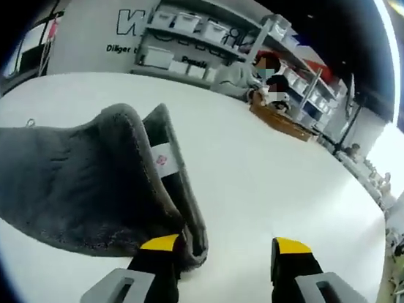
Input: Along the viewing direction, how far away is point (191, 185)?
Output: About 0.20 m.
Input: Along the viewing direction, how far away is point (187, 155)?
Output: About 0.25 m.
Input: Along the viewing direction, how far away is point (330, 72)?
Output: About 2.85 m.
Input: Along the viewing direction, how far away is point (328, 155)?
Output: About 0.86 m.
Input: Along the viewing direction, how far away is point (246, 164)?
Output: About 0.29 m.
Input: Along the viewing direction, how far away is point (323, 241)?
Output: About 0.16 m.
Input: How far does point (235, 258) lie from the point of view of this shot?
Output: Roughly 0.12 m.
